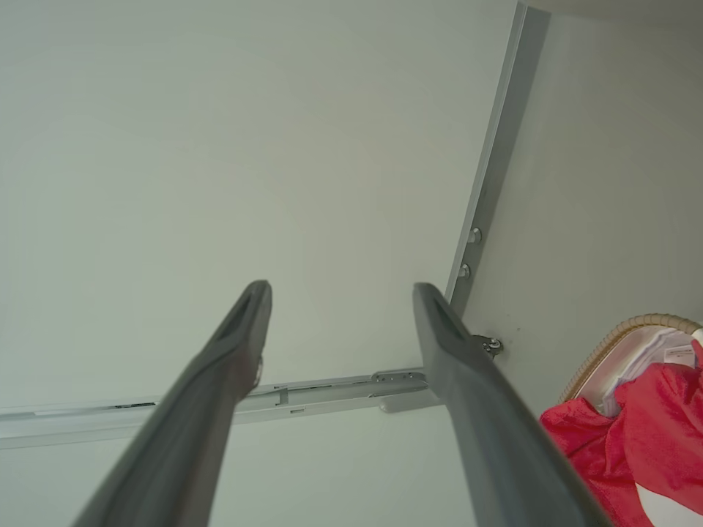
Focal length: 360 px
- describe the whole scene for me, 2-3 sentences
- Two grey gripper fingers reach up from the bottom of the frame in front of plain, pale panels. A metal rail runs across behind them toward a corner, where a grey strip slants up to the top edge. At the lower right, a container with a tan rim holds red and white soft material.
- Check the photo: how much farther is the spot at (13,382) than the spot at (589,37)? Answer in a sentence.
- Seen from the camera, the spot at (13,382) lies further off than the spot at (589,37) by about 21.5 centimetres.
- How far is the spot at (24,394) from me, looking through this camera? Answer in a sentence.
- The spot at (24,394) has a depth from the camera of 78.5 centimetres.
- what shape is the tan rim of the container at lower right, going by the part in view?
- Curved, like a rounded arc
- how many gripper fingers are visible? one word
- Two
- How much distance separates the camera from the spot at pixel (681,432)? Answer in a sentence.
- The estimated depth of the spot at pixel (681,432) from the camera is 29.5 centimetres.
